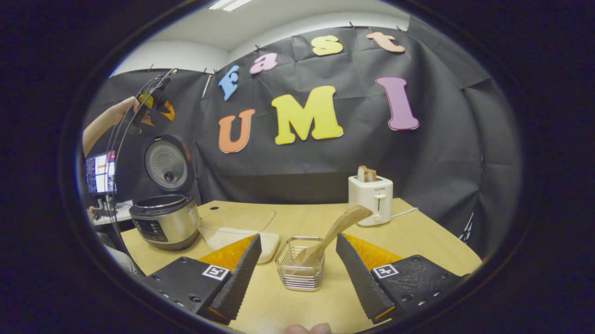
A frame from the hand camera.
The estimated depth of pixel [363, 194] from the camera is 440 mm.
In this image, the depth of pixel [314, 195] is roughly 749 mm.
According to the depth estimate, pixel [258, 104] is 805 mm from the camera.
